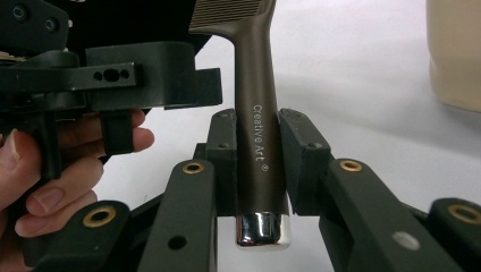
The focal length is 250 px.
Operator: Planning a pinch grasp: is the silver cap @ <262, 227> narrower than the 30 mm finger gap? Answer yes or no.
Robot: yes
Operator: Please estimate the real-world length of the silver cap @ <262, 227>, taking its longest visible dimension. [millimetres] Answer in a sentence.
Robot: That's around 18 mm.
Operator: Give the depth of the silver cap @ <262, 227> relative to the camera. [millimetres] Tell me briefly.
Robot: Somewhere near 79 mm.
